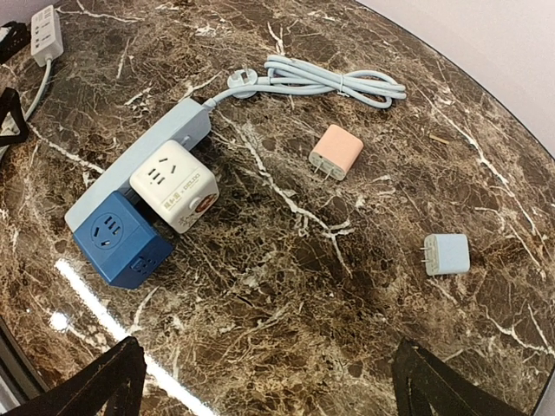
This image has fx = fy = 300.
If a robot used the pale blue power strip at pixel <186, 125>'s position as its estimate of where the pink plug block at pixel <338, 149> is, which way would that estimate be off in the image, left or right? Left.
If this photo were printed as a transparency, would the white plug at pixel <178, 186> appear on the left or right when viewed face-up? Left.
In a left-right mirrored copy of the photo, which side of the white plug is the pink plug block at pixel <338, 149> on, left or right? Left.
